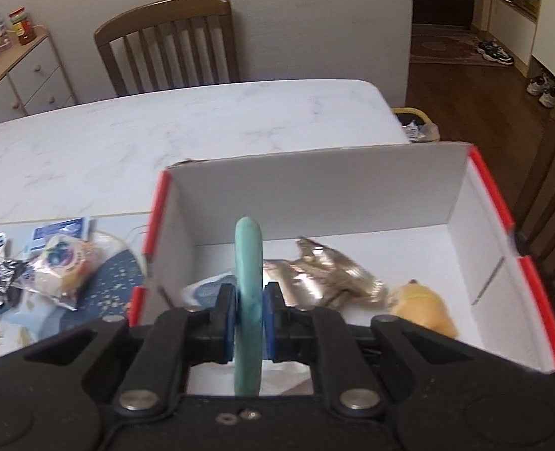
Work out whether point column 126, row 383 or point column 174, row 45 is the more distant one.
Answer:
point column 174, row 45
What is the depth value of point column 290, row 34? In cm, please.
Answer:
110.6
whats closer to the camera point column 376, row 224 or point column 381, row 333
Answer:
point column 381, row 333
